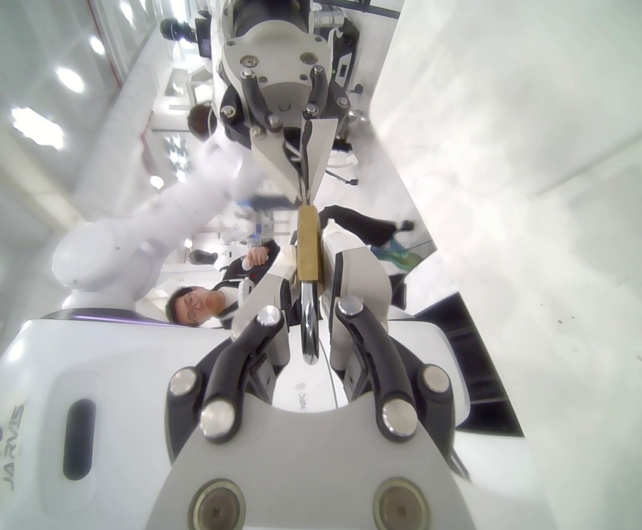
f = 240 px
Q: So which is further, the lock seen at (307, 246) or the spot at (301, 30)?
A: the spot at (301, 30)
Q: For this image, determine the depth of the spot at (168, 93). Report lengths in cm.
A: approx. 400.1cm
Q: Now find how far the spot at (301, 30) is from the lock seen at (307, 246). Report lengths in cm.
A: approx. 15.7cm
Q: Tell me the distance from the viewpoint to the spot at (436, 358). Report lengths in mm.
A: approx. 340mm
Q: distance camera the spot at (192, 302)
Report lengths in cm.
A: approx. 106.7cm
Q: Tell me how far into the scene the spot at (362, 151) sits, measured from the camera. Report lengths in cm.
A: approx. 185.8cm
